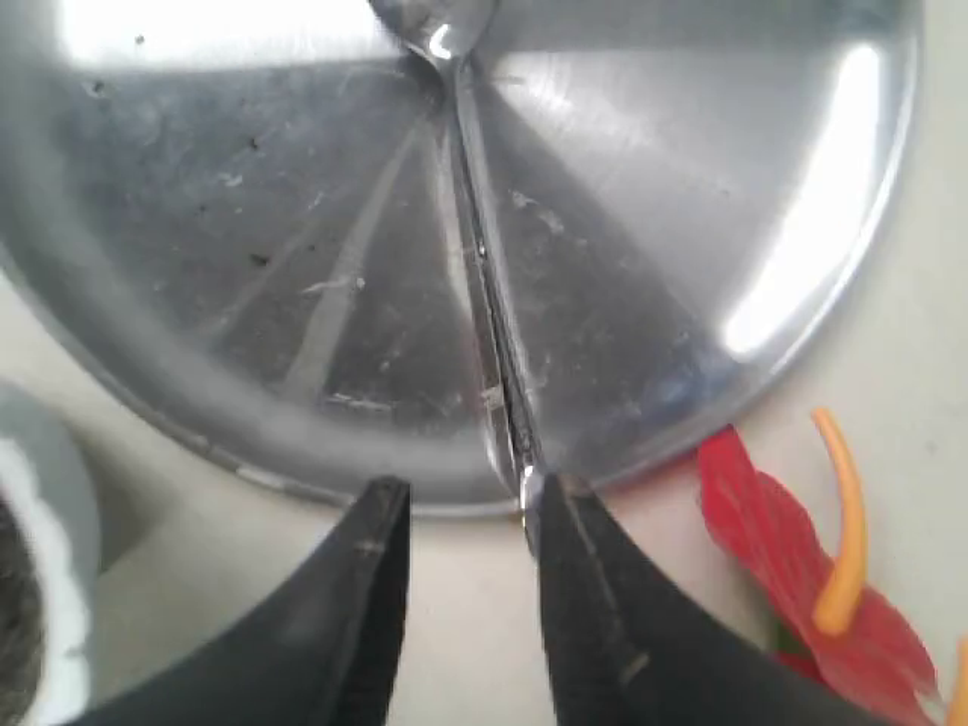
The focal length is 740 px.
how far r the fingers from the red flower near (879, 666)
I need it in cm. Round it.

The Euclidean distance from the gripper fingertips to the red flower near (879, 666) is 13 cm.

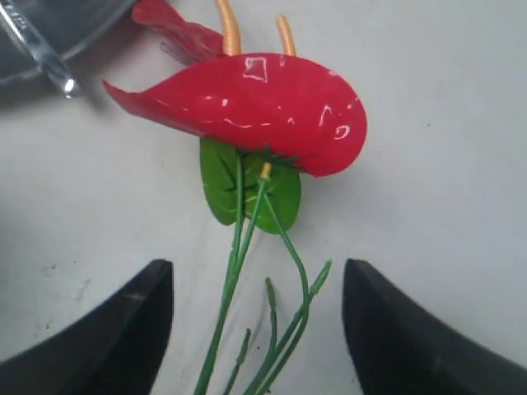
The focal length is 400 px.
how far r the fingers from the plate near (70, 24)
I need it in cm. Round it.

The Euclidean distance from the gripper fingertips to the plate near (70, 24) is 16 cm.

